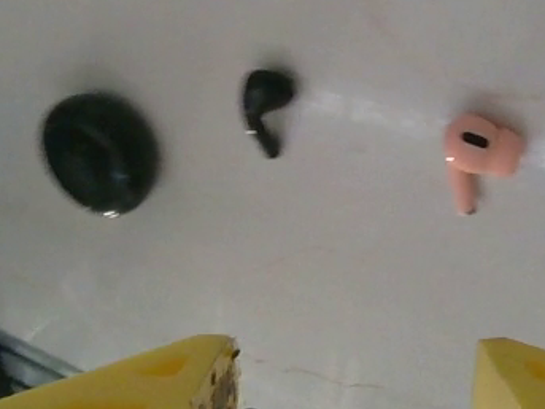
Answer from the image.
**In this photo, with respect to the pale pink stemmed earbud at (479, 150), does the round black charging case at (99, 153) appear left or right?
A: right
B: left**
B

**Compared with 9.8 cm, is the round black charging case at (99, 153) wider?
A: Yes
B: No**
B

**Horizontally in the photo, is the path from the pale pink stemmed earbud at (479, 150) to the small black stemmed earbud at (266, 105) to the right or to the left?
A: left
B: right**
A

